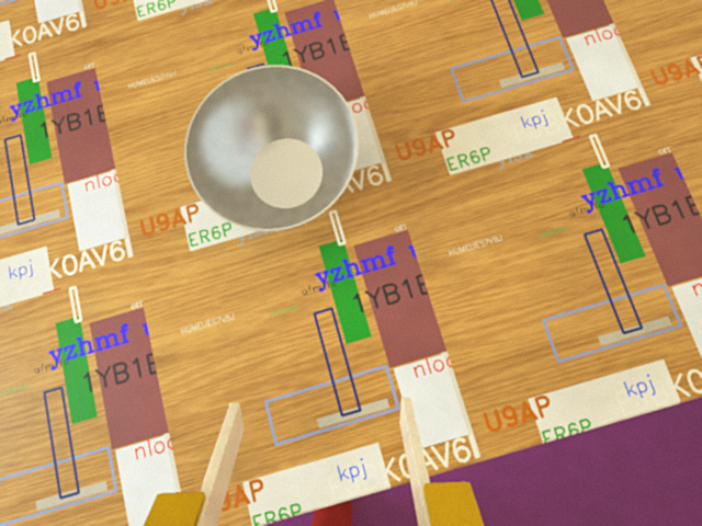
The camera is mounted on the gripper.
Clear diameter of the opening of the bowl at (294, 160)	9.5 cm
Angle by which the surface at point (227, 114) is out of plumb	27°
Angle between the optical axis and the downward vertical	9°
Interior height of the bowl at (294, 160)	4.0 cm
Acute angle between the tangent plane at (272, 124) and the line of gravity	41°
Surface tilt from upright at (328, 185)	41°
